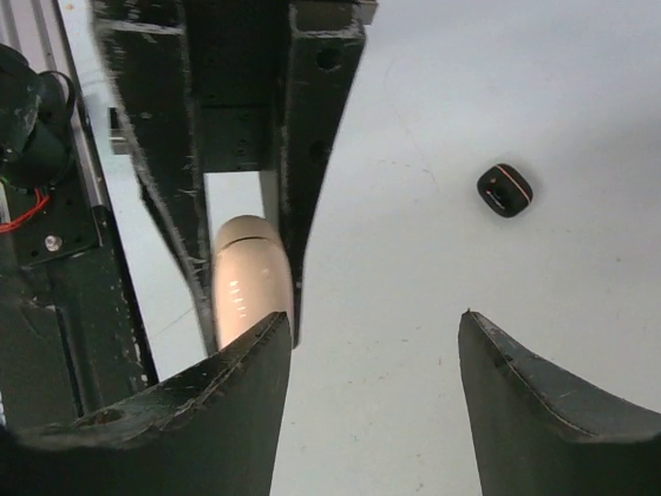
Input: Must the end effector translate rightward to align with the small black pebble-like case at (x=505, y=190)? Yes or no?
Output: yes
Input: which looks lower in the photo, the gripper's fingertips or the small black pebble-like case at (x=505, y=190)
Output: the gripper's fingertips
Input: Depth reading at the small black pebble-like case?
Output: around 0.505 meters
